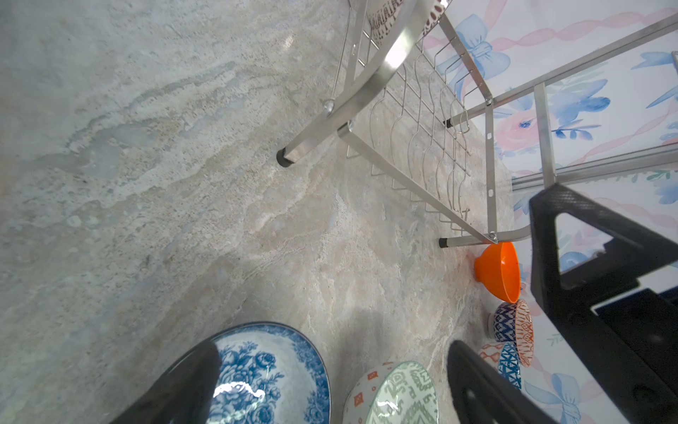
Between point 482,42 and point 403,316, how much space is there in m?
0.472

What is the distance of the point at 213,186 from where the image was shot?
0.602 ft

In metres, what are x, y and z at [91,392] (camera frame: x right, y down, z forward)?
(-0.134, 0.092, 0.131)

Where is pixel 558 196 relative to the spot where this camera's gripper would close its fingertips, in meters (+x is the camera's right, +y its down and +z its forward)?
(0.112, -0.060, 0.023)

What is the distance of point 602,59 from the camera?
12.44 inches

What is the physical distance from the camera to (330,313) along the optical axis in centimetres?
24.0

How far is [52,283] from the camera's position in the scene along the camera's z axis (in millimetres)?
127

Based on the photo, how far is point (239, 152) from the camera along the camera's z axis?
19.9 cm

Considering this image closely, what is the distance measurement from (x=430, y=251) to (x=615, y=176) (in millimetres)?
644

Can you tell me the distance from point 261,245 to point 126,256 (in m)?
0.086

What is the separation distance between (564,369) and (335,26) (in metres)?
0.856

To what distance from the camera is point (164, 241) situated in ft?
0.525

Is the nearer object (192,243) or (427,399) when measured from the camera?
(192,243)

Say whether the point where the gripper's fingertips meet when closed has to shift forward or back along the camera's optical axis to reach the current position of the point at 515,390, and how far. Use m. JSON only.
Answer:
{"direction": "back", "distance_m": 0.027}

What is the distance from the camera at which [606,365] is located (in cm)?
11.5

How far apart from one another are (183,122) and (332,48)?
19.9 centimetres

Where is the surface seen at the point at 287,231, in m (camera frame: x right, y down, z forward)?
(-0.043, 0.013, 0.220)

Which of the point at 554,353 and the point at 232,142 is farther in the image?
the point at 554,353

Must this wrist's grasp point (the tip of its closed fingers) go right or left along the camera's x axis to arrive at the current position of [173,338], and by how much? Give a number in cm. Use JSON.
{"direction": "left", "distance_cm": 10.6}

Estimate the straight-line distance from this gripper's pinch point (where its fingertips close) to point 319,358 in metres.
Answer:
0.081

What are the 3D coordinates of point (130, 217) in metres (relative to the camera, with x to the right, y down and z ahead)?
(-0.129, 0.001, 0.150)

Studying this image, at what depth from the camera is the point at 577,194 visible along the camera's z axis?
4.55 inches

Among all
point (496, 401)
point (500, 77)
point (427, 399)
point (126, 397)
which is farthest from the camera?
point (500, 77)

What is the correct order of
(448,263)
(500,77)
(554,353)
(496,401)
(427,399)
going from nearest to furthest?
(496,401)
(427,399)
(448,263)
(500,77)
(554,353)

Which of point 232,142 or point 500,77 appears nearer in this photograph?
point 232,142

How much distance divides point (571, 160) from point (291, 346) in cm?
86.4

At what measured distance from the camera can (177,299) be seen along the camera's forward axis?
0.161 meters
